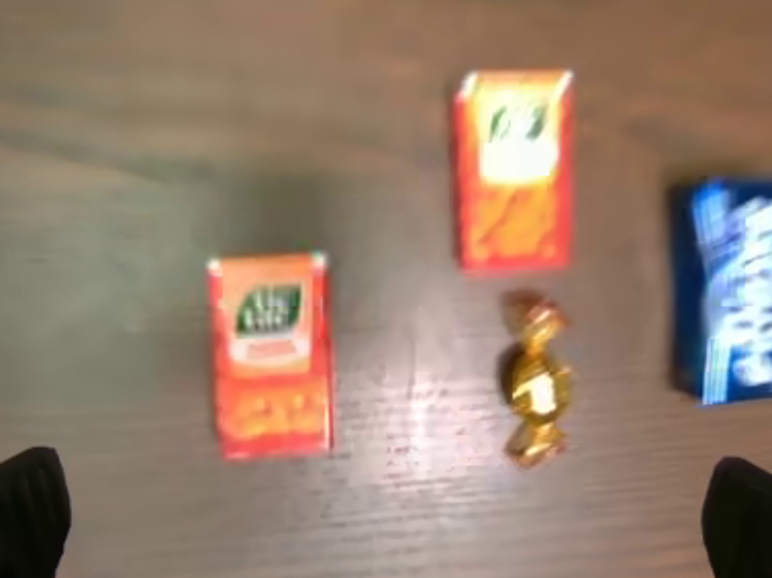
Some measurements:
Q: If the robot picked up the orange plastic mint box seen at (266, 289), which horizontal direction would it need to carry it to reach the gold-wrapped candy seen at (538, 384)?
A: right
Q: With the orange plastic mint box seen at (266, 289) as the fixed target, is the gold-wrapped candy moved down or up in the image?
A: up
Q: Does the orange plastic mint box seen at (266, 289) come in narrower than 2 centimetres? Write 1 for yes and 0 for no.
A: 0
